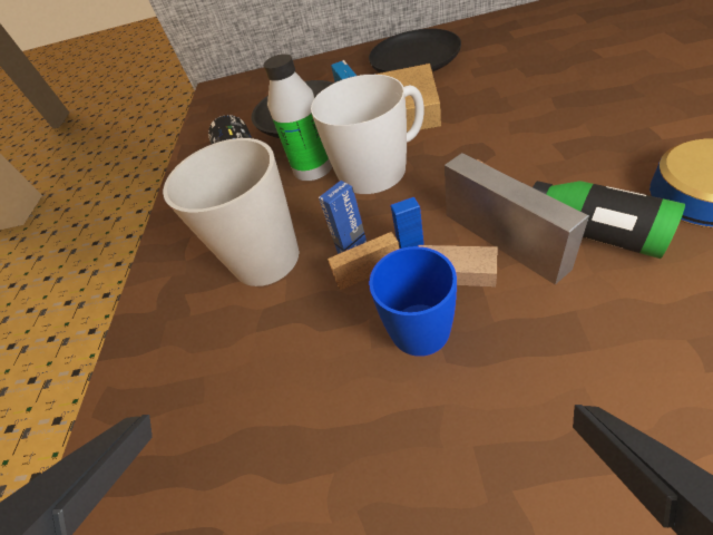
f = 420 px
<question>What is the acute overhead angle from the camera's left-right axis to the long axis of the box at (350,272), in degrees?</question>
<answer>21</answer>
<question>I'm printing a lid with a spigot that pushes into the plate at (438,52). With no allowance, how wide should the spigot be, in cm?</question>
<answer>13.7</answer>
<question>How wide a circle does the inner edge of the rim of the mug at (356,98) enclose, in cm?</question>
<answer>9.4</answer>
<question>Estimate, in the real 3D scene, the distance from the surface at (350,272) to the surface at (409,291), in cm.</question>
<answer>6.0</answer>
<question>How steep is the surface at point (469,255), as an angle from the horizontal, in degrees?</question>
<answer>0</answer>
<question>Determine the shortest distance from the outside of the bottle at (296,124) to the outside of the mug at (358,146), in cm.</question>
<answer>0.5</answer>
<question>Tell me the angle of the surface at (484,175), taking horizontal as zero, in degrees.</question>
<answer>0</answer>
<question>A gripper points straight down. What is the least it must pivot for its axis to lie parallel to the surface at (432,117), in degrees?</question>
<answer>0</answer>
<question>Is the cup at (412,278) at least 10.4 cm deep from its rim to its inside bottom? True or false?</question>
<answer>false</answer>
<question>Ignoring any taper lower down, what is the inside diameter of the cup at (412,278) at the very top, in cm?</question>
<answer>5.7</answer>
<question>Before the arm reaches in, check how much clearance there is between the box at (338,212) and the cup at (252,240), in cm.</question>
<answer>3.3</answer>
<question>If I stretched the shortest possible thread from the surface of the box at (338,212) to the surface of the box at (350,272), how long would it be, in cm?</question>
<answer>1.6</answer>
